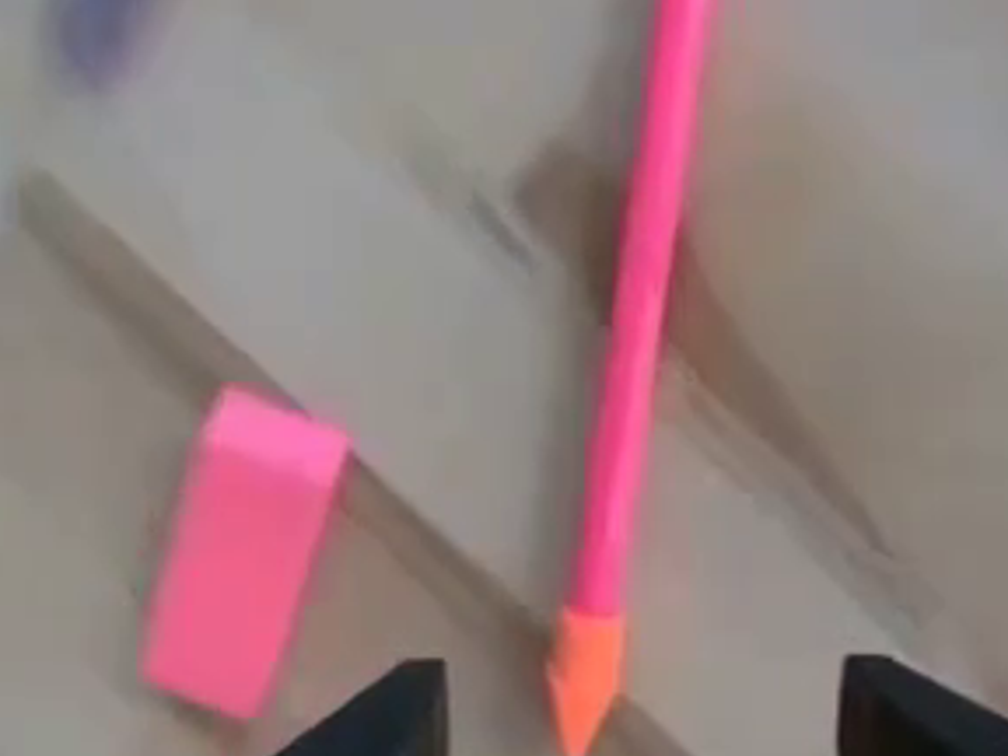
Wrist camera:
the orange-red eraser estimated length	2 inches
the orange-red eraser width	1 inch
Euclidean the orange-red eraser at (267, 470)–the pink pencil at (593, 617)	2 inches
